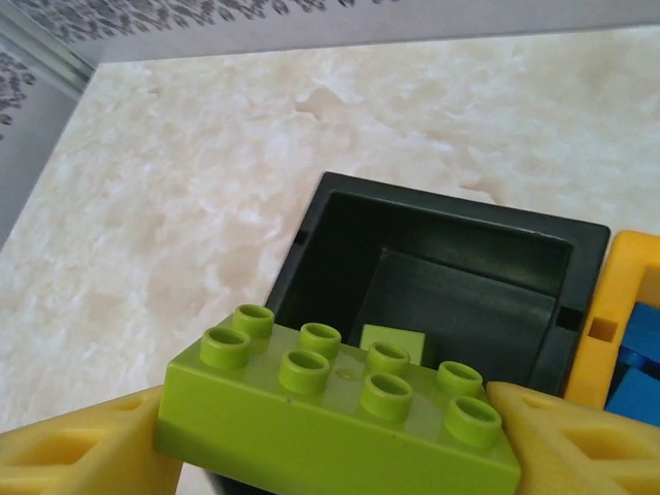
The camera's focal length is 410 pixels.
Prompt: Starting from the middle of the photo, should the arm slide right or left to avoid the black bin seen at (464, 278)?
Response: left

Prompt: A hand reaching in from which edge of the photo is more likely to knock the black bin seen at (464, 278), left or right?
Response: right

